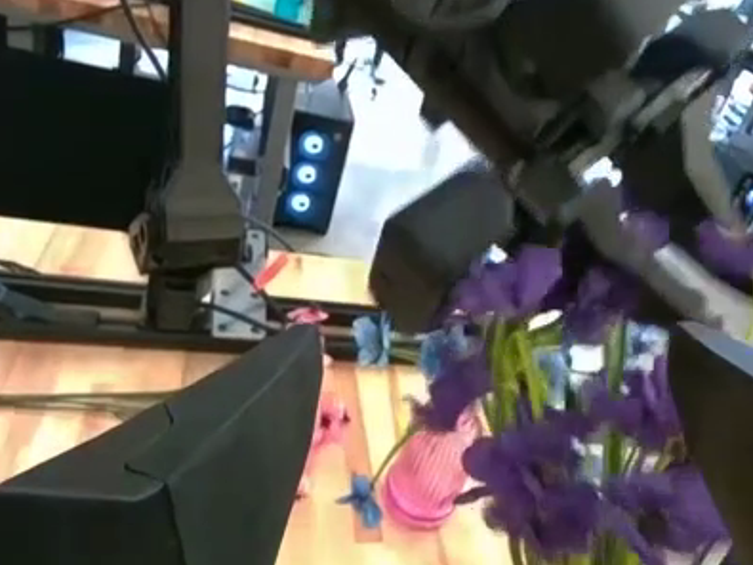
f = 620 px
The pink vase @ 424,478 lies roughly 419 mm from the fingertips.
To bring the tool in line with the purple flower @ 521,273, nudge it right.
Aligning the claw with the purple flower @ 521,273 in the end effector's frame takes 12 mm to the right and 22 mm down.
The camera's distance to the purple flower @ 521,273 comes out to 200 mm.
